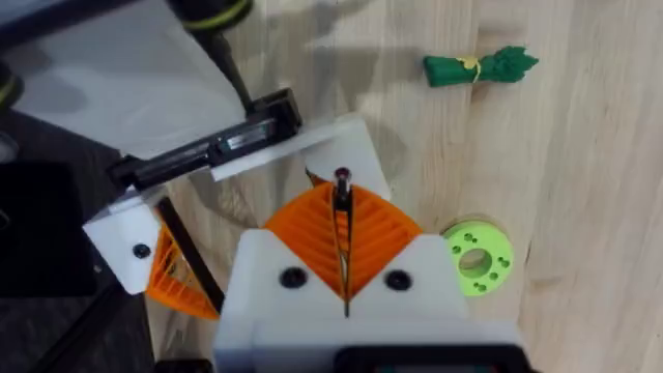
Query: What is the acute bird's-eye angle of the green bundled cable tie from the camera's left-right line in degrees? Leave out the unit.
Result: 3
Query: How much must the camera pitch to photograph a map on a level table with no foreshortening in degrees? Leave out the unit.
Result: 19
